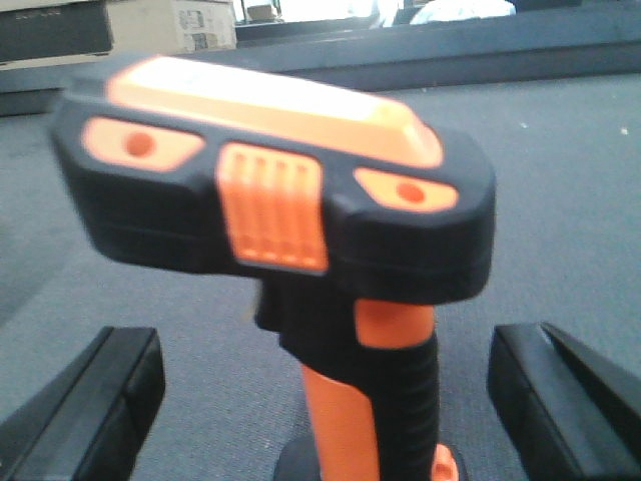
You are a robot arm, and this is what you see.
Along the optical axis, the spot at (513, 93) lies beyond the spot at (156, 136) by 54.0 centimetres.
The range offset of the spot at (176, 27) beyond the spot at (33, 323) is 44.9 centimetres.
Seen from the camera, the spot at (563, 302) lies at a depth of 30.2 centimetres.
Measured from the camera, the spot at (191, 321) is 32.8 centimetres away.
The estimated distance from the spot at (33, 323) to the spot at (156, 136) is 30.9 centimetres.
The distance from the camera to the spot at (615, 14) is 61.2 centimetres.
